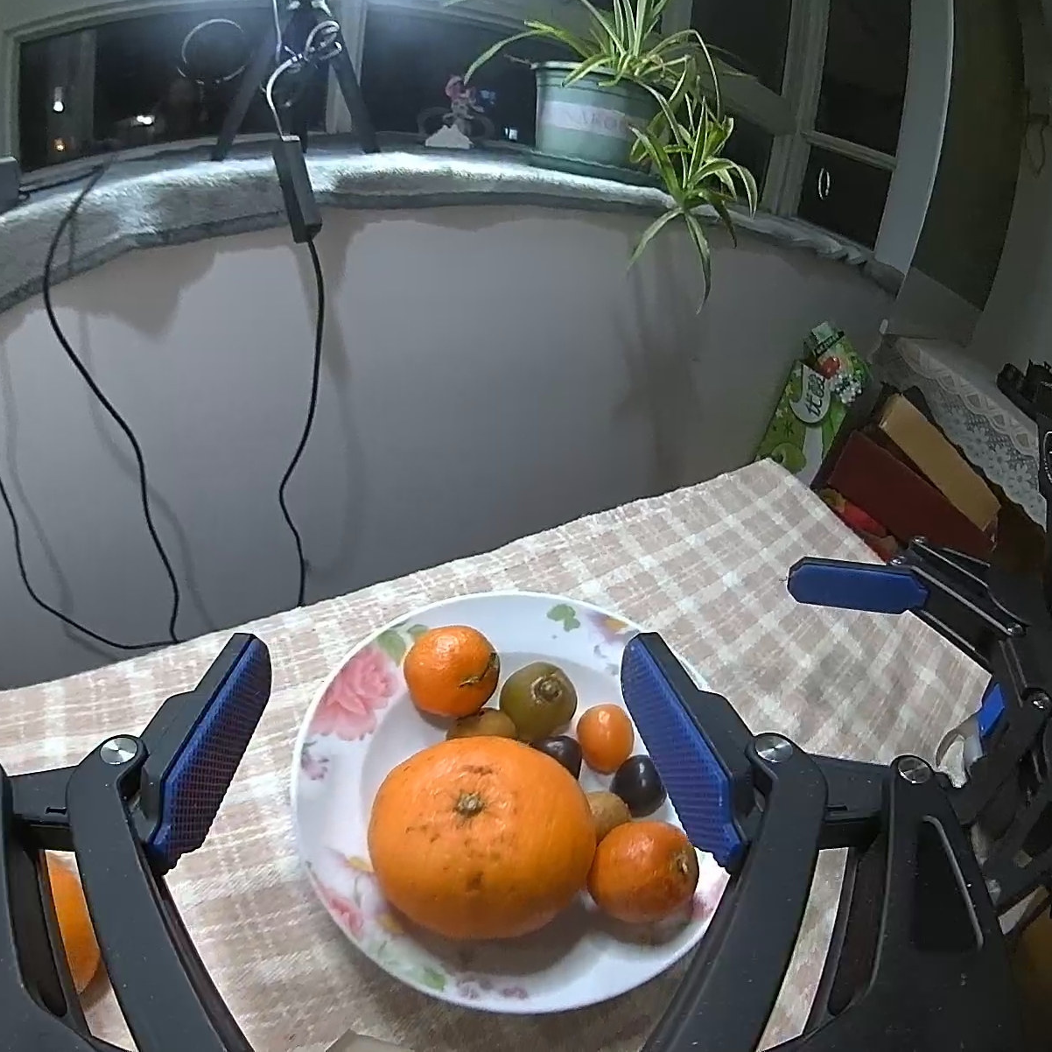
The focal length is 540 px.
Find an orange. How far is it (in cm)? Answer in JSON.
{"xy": [449, 666], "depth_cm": 19.4}
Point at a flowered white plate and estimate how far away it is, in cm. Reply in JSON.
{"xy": [361, 725], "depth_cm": 19.6}
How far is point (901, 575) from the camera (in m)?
0.147
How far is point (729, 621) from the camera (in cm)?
28.1
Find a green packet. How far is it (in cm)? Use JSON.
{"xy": [809, 417], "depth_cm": 69.6}
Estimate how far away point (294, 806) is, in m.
0.156
